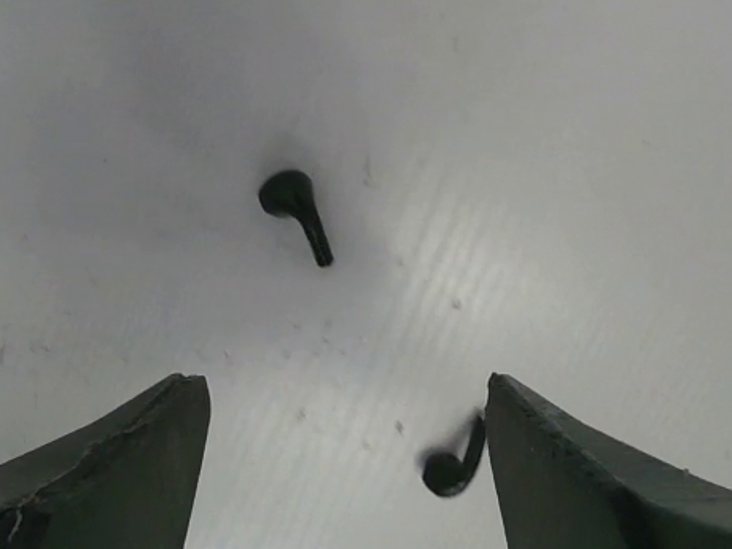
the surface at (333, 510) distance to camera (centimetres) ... 22.2
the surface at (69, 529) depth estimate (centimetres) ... 7.5
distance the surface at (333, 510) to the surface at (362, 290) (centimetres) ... 8.3
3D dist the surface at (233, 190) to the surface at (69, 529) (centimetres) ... 12.6
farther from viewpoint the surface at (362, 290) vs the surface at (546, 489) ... surface at (362, 290)
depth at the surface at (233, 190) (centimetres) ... 18.7
